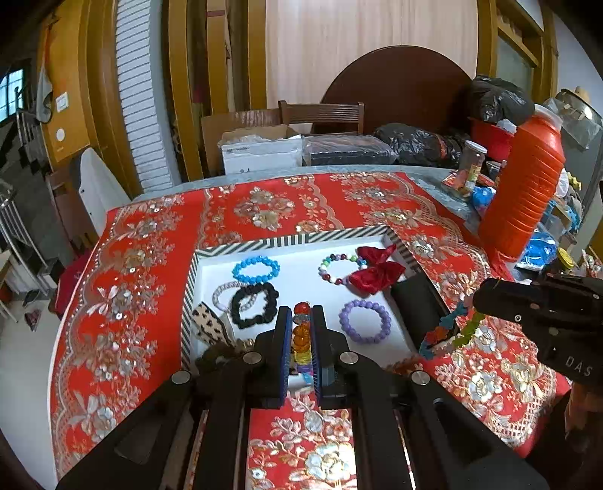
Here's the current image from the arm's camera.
Q: Is it the leopard-print bow at (x=209, y=322) or the black scrunchie at (x=253, y=305) that's closer to the camera?
A: leopard-print bow
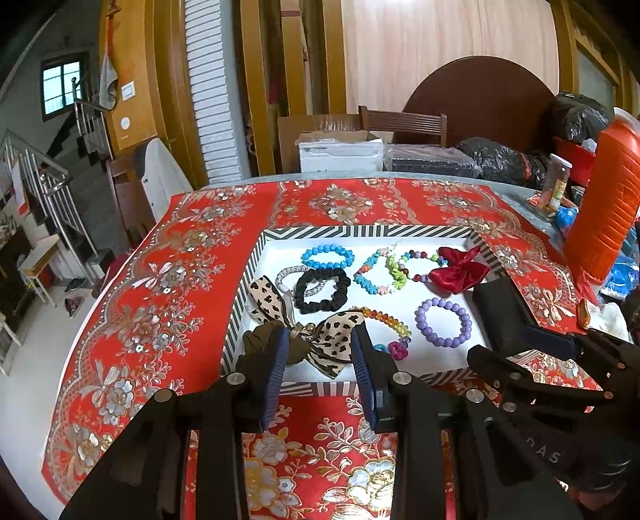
Q: Is it the leopard-print bow at (x=336, y=324) or the black scrunchie at (x=322, y=290) that's closer to the camera?
A: leopard-print bow
